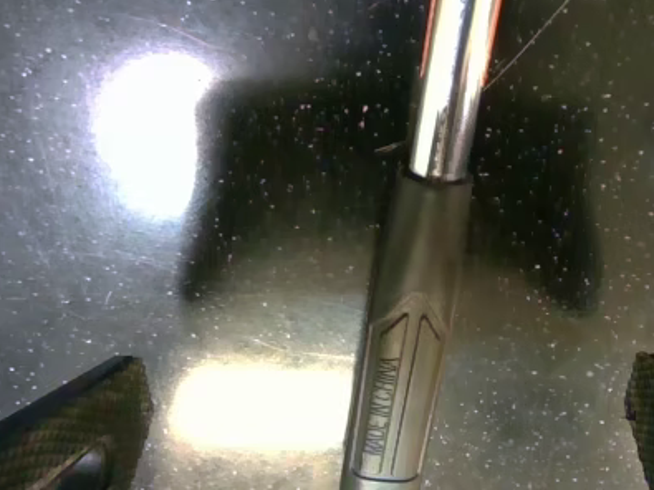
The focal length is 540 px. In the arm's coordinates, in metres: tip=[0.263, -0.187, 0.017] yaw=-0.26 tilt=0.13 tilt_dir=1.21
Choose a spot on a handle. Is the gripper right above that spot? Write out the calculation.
Handle: at (419, 267)
Where the gripper would land: (391, 363)
Error right in the image ≈ 0.004 m
Error up in the image ≈ 0.021 m
Image right, in the arm's axes = (cos(yaw), sin(yaw)) = (cos(-0.26), sin(-0.26)) = (0.966, -0.257)
Image up, in the arm's axes = (-sin(yaw), cos(yaw)) = (0.257, 0.966)
Move = error right × image right + error up × image up = 0.004 × (0.966, -0.257) + 0.021 × (0.257, 0.966) = (0.009, 0.019) m
New position = tip + move = (0.263, -0.187) + (0.009, 0.019) = (0.272, -0.168) m
Length of the move = √(0.009² + 0.019²) = 0.021 m
Lined up (within 0.02 m)? 0.021 ≥ 0.02, so no
